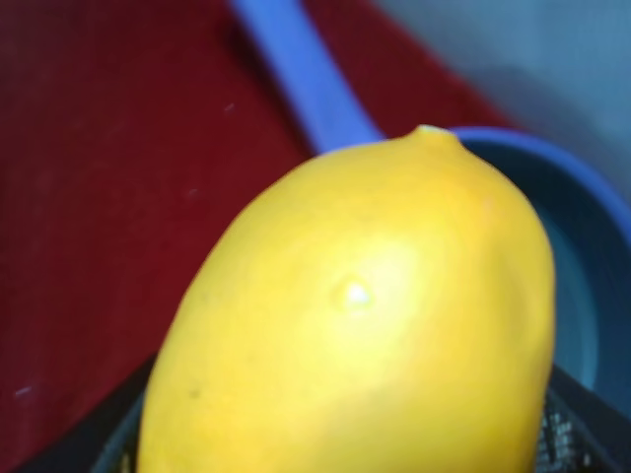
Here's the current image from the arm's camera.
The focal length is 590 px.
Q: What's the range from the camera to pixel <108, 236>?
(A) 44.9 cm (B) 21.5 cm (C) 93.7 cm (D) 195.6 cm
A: (B)
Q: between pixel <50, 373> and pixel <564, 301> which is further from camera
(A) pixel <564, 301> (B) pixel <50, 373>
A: (A)
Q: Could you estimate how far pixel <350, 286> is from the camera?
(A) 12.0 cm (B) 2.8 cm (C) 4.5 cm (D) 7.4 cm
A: (D)
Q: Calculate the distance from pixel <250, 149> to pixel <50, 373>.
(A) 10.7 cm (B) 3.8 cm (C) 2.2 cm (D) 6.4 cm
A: (A)
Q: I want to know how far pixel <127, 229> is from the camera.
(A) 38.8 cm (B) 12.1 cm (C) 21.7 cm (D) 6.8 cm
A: (C)
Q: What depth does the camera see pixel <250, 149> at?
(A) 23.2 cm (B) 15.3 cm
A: (A)
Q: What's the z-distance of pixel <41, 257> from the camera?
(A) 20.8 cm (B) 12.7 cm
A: (A)
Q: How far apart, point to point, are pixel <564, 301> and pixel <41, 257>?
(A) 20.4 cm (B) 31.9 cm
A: (A)
